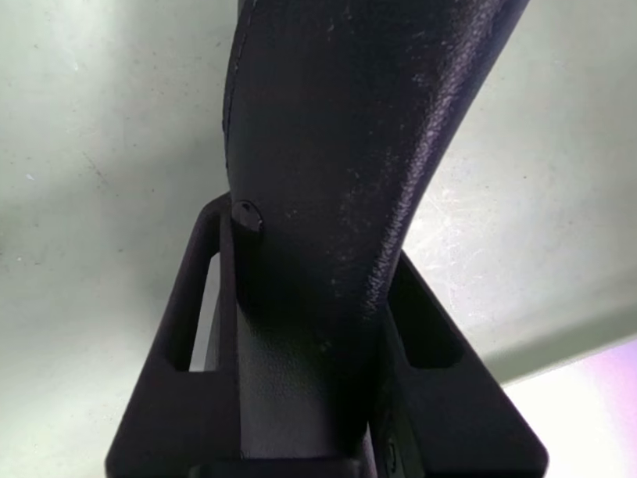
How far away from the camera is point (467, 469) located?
65 millimetres

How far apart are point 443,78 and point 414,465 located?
51 mm

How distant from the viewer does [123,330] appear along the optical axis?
0.571ft

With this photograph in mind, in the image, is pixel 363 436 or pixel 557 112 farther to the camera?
pixel 557 112

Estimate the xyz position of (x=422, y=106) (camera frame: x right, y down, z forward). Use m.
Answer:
(0.014, -0.018, 0.072)

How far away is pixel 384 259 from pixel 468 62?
0.031 meters

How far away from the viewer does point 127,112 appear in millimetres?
160

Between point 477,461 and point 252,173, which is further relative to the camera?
point 252,173

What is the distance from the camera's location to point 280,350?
0.095 m

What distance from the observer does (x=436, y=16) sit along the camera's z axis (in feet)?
0.220

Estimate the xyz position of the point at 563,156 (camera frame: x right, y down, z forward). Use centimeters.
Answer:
(9.1, -3.1, 20.2)

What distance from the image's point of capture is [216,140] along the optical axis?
0.555 ft

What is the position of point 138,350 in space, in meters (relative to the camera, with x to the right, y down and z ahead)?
(-0.066, 0.040, 0.177)

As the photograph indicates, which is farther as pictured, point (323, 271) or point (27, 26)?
point (27, 26)

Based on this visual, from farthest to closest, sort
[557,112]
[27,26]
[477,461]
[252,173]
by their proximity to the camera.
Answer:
[557,112], [27,26], [252,173], [477,461]

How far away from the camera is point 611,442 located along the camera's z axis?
23.7 cm

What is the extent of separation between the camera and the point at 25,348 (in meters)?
0.166

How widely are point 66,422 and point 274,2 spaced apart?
0.546ft

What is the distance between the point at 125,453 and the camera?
0.200ft

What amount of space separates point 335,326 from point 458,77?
0.043 metres

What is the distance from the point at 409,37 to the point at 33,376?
0.558ft

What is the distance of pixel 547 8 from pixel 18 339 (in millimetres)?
222

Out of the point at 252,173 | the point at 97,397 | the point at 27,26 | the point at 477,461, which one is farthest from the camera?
the point at 97,397
